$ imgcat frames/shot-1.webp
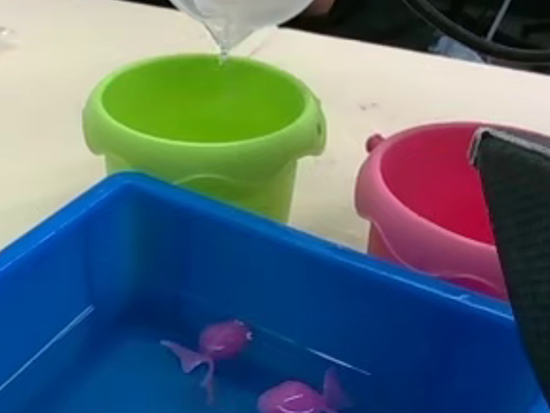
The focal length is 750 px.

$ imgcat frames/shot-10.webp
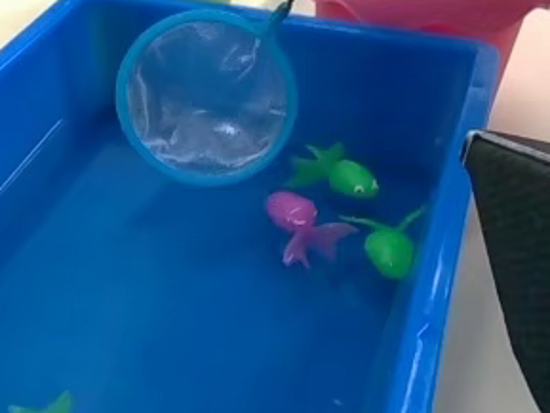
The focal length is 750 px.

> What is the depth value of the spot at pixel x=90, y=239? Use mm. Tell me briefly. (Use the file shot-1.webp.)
The spot at pixel x=90, y=239 sits about 302 mm away.
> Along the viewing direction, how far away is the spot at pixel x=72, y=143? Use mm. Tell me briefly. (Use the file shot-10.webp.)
Roughly 339 mm from the viewpoint.
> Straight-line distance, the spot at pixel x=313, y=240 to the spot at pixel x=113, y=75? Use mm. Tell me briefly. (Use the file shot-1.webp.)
The distance is about 141 mm.
